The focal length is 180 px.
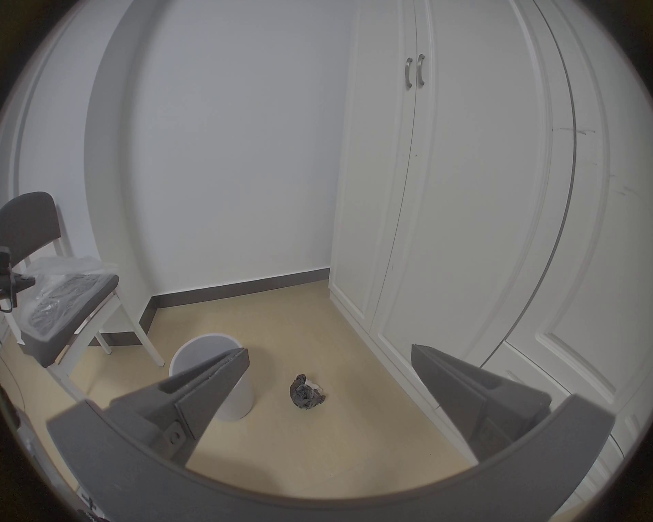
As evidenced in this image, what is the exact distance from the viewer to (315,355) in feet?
2.334

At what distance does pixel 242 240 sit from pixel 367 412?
970 millimetres

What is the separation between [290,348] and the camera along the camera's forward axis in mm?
734

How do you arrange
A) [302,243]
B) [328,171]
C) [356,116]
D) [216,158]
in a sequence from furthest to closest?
[302,243] > [328,171] > [216,158] > [356,116]

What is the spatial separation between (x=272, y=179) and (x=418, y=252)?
76.2cm

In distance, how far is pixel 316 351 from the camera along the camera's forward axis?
730 millimetres

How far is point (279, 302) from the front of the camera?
1018mm

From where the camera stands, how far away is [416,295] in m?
0.488

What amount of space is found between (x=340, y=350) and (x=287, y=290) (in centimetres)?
53.9

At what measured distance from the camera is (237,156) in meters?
0.709

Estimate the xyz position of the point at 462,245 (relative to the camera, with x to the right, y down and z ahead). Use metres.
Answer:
(0.318, -0.036, 0.347)

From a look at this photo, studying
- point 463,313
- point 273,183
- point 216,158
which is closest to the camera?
point 463,313

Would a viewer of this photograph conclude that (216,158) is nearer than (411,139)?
No

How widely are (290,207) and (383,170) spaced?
1.861ft

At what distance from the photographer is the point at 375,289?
66.1 cm

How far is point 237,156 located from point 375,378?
1.161 meters

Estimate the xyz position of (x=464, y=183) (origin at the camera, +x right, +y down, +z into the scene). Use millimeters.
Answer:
(312, -175, 314)

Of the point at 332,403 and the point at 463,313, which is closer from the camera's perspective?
the point at 463,313

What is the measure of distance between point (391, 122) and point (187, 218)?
95.7cm

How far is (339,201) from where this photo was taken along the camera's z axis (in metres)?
0.801

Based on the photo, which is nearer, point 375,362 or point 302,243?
point 375,362

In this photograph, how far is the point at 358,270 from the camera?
747mm

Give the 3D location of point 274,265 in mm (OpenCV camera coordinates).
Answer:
(-316, 26, 1053)
